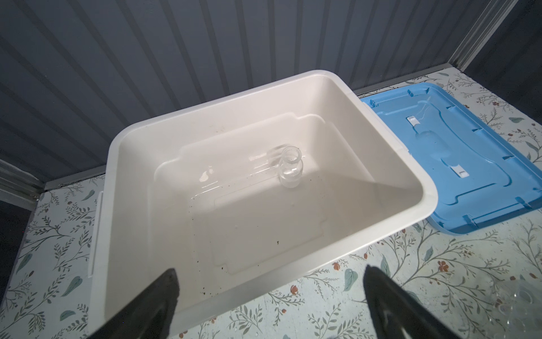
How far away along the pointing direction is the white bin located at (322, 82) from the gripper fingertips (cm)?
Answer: 25.7 cm.
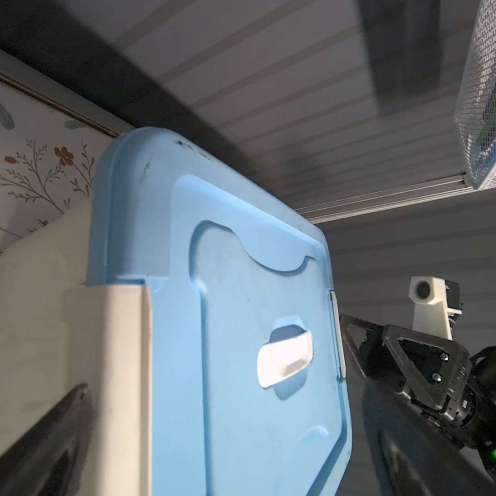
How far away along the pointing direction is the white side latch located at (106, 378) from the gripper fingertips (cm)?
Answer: 1.1 cm.
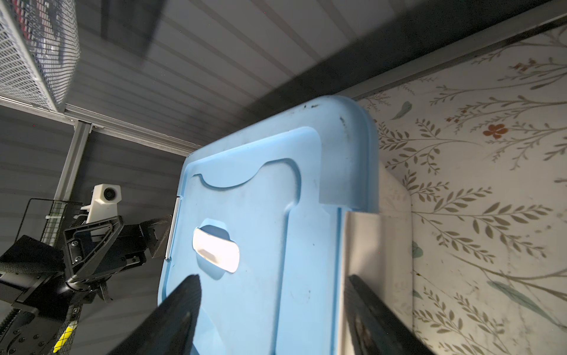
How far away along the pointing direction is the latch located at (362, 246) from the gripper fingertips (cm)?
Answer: 1.1 cm.
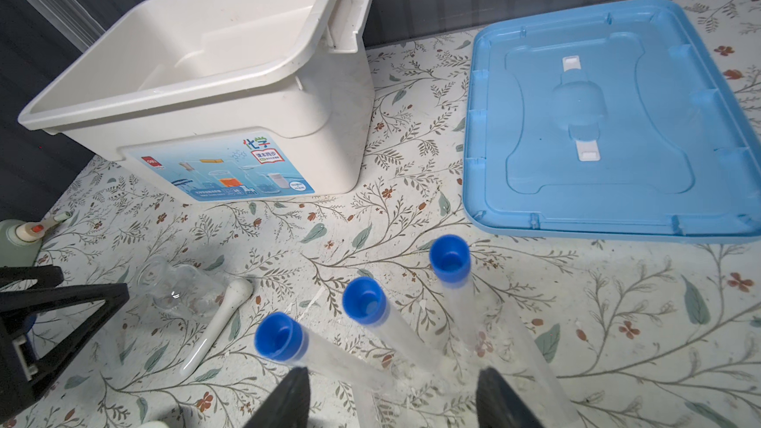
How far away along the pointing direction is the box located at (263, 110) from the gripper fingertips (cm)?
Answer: 19.9 cm.
